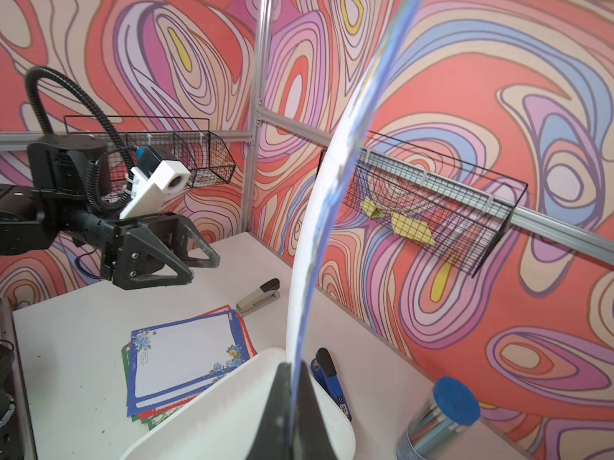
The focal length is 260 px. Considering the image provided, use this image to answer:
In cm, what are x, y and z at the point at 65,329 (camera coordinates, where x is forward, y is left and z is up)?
(58.2, 56.9, -22.0)

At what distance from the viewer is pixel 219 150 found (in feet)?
2.862

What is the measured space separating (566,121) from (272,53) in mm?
760

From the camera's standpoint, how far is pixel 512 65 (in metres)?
0.491

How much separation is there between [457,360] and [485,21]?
0.715m

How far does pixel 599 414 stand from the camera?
533 millimetres

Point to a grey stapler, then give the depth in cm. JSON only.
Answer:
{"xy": [257, 298], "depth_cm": 75.5}

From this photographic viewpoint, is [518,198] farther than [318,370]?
No

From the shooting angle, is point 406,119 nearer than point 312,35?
Yes

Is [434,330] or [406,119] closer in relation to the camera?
[406,119]

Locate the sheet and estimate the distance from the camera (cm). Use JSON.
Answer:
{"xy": [320, 239], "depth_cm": 7.3}

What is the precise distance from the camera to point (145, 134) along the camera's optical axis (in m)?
0.679

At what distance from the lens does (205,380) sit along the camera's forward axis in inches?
22.14

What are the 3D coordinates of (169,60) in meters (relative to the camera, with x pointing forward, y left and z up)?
(0.670, 0.368, 0.420)

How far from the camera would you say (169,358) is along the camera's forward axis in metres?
0.583

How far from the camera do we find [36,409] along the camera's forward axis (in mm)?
453

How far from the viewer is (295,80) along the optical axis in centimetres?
80.3

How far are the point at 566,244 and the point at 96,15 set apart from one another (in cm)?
102.5

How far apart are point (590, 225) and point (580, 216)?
0.82 inches
